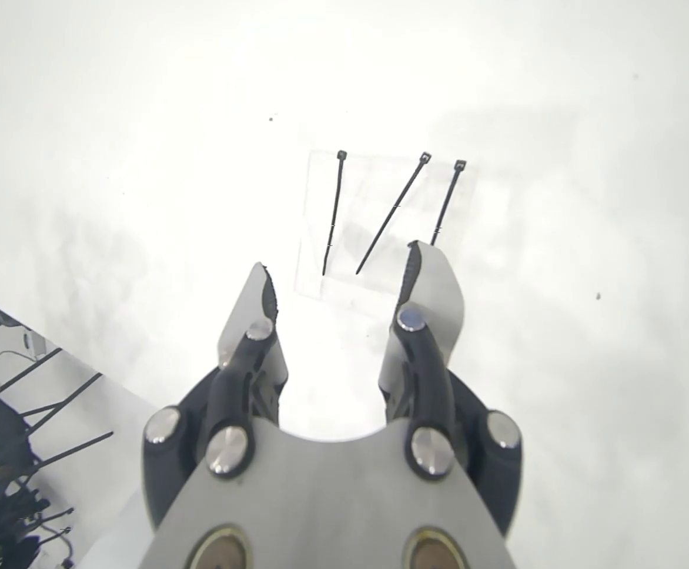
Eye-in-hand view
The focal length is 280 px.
the point at (x=384, y=192) vs the desk at (x=135, y=90) closest: the point at (x=384, y=192)
the point at (x=130, y=219) depth estimate: 27.9 cm
distance from the desk at (x=135, y=90) to the point at (x=638, y=143): 37.3 cm
the point at (x=558, y=473) depth estimate: 19.5 cm
camera depth of the point at (x=529, y=428): 19.3 cm
closer to camera (the point at (x=233, y=196) vs the point at (x=638, y=143)): the point at (x=638, y=143)
